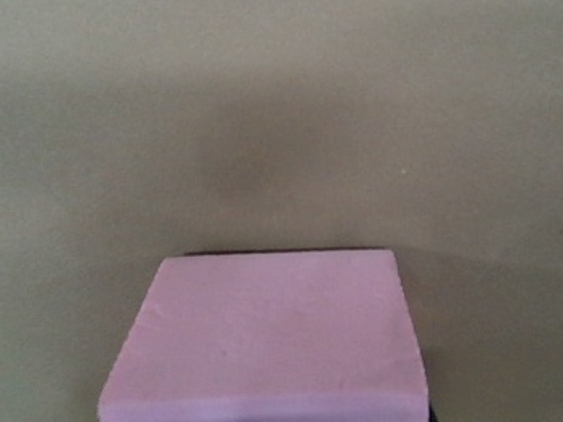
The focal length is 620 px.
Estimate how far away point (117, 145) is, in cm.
16.1
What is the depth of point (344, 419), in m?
0.114
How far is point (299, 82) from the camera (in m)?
0.154
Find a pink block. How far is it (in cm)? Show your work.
Position in the image: (265, 400)
Opposite edges: (100, 413), (427, 413)
Size in pixels = 427 − 100 = 327 px
Physical size ≈ 6.0 cm
Distance = focal length × physical size ÷ size in pixels = 620 × 6.0 ÷ 327 = 11.4 cm
